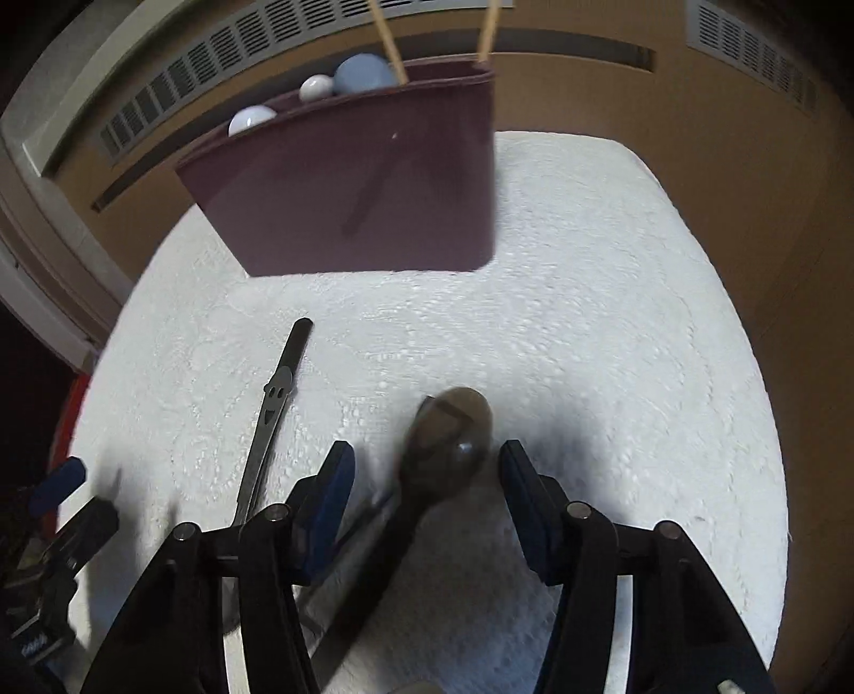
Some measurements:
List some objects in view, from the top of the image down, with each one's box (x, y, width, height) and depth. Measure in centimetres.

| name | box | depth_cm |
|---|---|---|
| purple plastic bin | [176, 59, 318, 217] | 13.1 |
| white ball | [228, 105, 49, 31] | 14.8 |
| dark brown spoon | [312, 388, 180, 302] | 13.0 |

